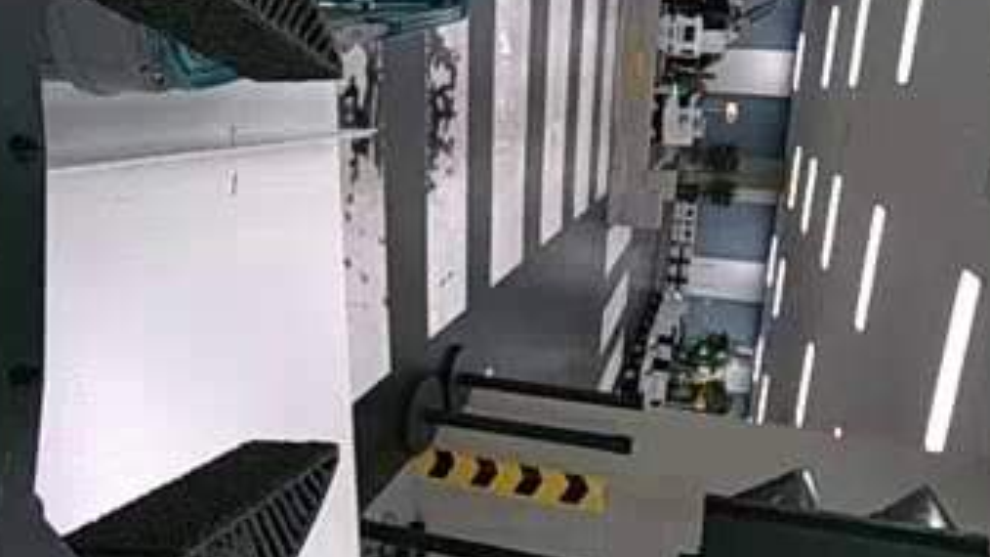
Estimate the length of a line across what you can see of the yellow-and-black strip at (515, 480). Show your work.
True size ≈ 77.0 cm
Edges: (420, 463), (602, 496)
Size in the image = √((602 − 420)² + (496 − 463)²) = 185 px
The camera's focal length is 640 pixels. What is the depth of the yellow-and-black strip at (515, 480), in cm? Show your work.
Distance from the camera = focal length × true size ÷ size in the image = 640 × 77.0 ÷ 185 = 266.4 cm
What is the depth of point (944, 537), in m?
1.59
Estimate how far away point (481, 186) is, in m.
3.06
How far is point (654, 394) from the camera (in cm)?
986.1
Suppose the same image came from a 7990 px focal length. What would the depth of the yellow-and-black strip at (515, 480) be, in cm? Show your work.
Distance from the camera = focal length × true size ÷ size in the image = 7990 × 77.0 ÷ 185 = 3325.6 cm
